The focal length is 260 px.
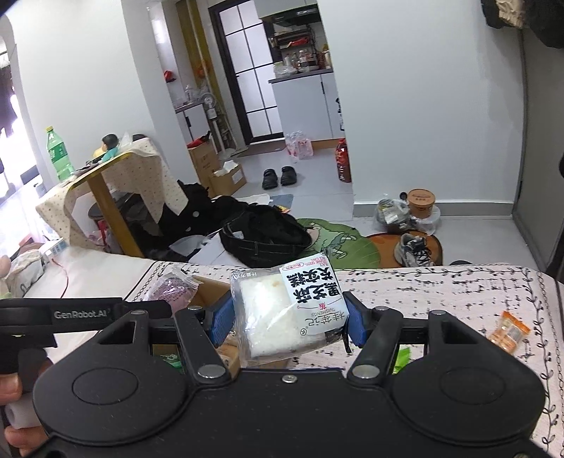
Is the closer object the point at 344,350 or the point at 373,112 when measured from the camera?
the point at 344,350

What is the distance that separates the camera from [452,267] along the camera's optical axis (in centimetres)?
34.3

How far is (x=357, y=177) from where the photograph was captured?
127.2cm

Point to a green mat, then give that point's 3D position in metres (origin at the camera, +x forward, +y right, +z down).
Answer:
(348,243), at (1.183, 0.270, 0.052)

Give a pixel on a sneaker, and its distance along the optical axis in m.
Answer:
(415, 249), 0.878 m

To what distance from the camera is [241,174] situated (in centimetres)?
202.6

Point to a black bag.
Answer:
(265, 236)

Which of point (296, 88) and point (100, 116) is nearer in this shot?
point (100, 116)

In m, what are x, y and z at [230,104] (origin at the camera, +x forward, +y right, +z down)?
(2.850, -0.714, -1.523)

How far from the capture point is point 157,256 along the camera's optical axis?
1346 mm

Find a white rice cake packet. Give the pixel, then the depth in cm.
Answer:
(282,310), 11.6 cm

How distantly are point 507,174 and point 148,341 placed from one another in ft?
4.721

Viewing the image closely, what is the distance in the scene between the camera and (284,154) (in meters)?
2.533

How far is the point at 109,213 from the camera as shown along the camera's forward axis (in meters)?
0.903

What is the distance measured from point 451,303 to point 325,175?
1646 millimetres

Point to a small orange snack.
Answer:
(509,331)

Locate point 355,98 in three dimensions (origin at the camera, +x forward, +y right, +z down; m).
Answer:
(1.042, 0.295, -0.596)

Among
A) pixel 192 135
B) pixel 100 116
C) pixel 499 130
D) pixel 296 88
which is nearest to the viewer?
pixel 499 130

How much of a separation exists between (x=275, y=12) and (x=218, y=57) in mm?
1052

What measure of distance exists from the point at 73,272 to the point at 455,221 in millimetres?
1617

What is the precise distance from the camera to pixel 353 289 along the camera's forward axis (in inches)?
14.82

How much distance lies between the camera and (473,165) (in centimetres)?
99.9
